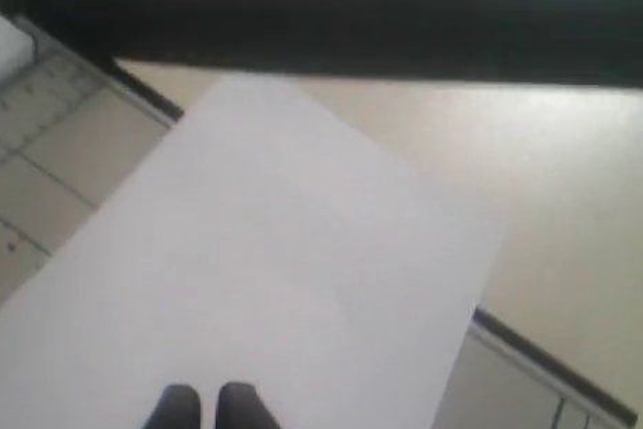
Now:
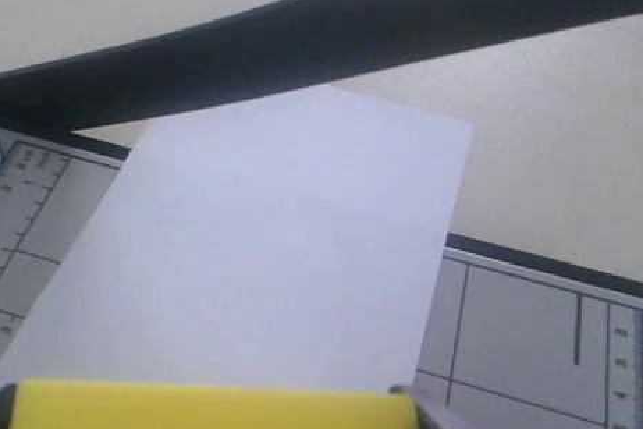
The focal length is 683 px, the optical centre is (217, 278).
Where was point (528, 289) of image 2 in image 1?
[516, 375]
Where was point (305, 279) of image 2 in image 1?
[301, 287]
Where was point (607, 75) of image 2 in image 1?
[637, 211]
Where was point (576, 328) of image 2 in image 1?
out of view
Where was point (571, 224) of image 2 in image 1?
[564, 336]
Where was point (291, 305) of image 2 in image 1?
[279, 307]
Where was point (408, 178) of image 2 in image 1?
[431, 229]
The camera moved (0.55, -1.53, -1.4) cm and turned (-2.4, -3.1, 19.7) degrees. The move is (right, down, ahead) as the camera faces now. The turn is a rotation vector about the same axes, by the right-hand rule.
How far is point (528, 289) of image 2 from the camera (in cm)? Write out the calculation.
Same point in image 1: (516, 375)
Lens distortion: small
Without the rotation = (516, 375) rotated by (2.4, 3.1, -19.7) degrees = (571, 233)
Shift in y = 233 - 289 = -56 px
Pixels from centre = 233 - 278 = -45 px
Depth = (focal length * move down - pixels from centre * move ahead) / shift = (683 * (-1.53) - (-45) * (-1.4)) / (-56) = (-1044.99 - 63) / (-56) = -1107.99 / (-56) = 19.8 cm
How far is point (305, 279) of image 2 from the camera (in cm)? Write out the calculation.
Same point in image 1: (301, 287)
Lens distortion: small
Without the rotation = (301, 287) rotated by (2.4, 3.1, -19.7) degrees = (331, 223)
Shift in y = 223 - 279 = -56 px
Pixels from centre = 223 - 278 = -55 px
Depth = (focal length * move down - pixels from centre * move ahead) / shift = (683 * (-1.53) - (-55) * (-1.4)) / (-56) = (-1044.99 - 77) / (-56) = -1121.99 / (-56) = 20.0 cm
